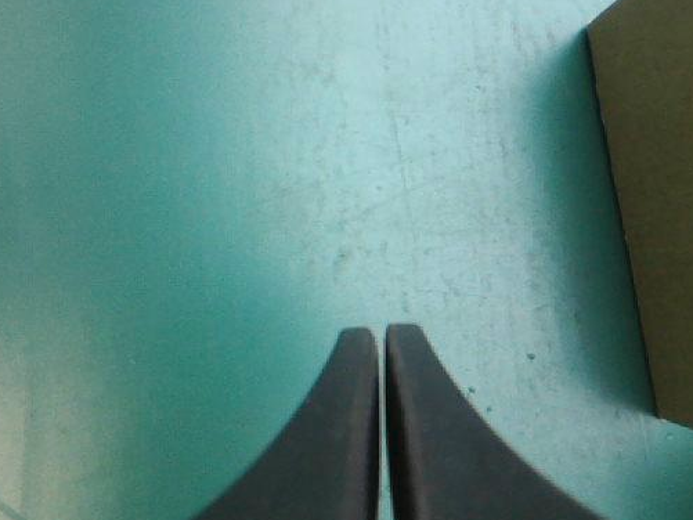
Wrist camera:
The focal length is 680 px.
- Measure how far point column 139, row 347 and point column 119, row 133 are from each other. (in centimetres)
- 8.9 centimetres
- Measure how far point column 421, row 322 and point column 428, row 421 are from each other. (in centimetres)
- 21.4 centimetres
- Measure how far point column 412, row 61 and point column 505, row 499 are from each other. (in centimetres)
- 26.3 centimetres
